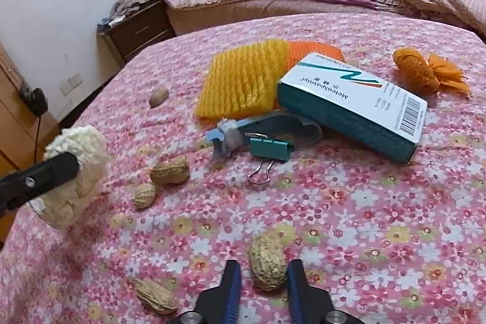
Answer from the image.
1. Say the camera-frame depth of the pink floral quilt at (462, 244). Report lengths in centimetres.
10.7
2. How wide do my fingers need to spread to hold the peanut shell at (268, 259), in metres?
0.016
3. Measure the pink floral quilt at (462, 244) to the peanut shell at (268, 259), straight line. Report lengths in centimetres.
10.1
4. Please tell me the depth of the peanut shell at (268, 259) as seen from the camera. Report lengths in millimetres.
119
